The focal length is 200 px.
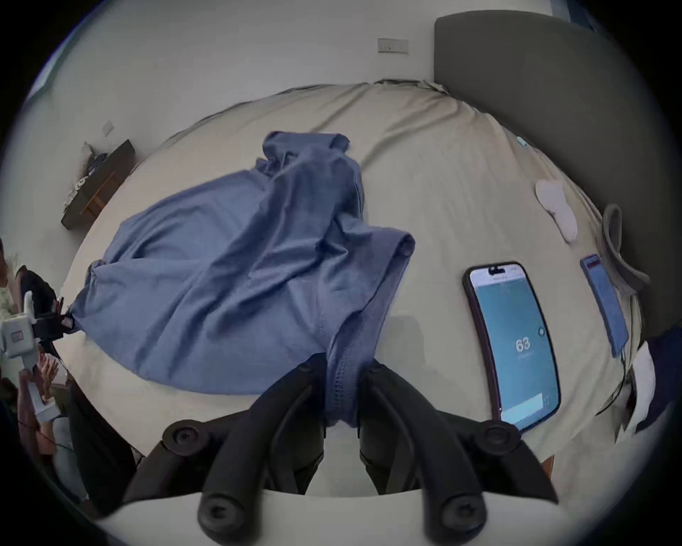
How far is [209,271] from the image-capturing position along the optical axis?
17.3 centimetres

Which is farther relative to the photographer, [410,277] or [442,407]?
[410,277]

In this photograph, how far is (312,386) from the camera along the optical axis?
7.8cm

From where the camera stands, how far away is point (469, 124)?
15.13 inches

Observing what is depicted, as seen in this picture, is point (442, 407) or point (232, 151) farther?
point (232, 151)

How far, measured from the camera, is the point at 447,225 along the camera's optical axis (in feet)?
0.68

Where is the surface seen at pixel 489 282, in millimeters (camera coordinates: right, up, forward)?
(141, -9, 159)

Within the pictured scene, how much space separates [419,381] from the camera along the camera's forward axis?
5.28 inches

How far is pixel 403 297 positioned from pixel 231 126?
0.85m

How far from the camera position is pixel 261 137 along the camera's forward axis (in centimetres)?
40.4

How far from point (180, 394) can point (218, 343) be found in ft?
0.26

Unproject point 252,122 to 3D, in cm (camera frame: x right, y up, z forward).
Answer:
(-30.6, 51.9, 52.6)

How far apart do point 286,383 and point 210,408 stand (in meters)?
0.12

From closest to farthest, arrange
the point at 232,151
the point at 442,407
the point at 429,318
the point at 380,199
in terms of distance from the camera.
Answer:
the point at 442,407 → the point at 429,318 → the point at 380,199 → the point at 232,151

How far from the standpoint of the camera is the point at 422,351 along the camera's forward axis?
0.478 feet

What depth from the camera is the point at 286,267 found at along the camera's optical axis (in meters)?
0.18

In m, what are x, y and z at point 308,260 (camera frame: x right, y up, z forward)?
(-0.029, 0.012, 0.179)

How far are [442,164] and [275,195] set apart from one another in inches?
10.31

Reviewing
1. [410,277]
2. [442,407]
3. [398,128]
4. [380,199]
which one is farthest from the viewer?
[398,128]

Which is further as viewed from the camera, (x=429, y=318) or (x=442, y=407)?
(x=429, y=318)

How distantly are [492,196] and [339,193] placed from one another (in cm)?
22.5

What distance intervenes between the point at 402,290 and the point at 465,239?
10.1cm

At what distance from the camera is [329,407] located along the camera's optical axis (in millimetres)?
87
